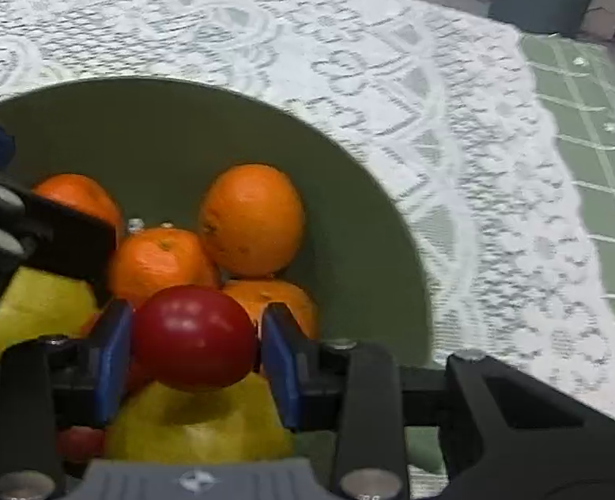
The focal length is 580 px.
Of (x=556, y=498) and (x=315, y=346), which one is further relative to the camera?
(x=315, y=346)

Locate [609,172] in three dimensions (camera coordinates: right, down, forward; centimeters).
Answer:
(23.1, -5.0, 40.5)

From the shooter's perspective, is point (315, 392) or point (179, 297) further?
point (179, 297)

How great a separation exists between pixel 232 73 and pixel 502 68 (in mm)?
234

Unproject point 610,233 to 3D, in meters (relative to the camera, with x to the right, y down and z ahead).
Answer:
(0.204, -0.005, 0.361)

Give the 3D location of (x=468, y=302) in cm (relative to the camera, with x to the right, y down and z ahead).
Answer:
(8.5, 2.8, 30.3)

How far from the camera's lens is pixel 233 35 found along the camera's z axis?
0.417m

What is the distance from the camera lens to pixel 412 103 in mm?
403

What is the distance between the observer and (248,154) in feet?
0.819

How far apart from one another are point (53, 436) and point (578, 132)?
451mm

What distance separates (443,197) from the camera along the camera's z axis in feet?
1.144

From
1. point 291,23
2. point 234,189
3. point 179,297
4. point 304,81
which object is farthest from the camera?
point 291,23

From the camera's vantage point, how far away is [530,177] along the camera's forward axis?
1.243 feet

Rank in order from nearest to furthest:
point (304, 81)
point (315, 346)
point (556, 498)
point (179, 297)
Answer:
point (556, 498) → point (315, 346) → point (179, 297) → point (304, 81)

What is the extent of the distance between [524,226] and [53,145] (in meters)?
0.270

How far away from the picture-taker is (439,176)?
0.360 m

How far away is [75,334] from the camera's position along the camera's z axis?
19.5 cm

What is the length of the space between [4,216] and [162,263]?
128mm

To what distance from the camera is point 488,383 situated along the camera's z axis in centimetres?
9.0

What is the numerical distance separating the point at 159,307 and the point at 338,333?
4.21 inches

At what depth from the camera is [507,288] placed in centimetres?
31.4

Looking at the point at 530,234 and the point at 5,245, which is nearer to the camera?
the point at 5,245
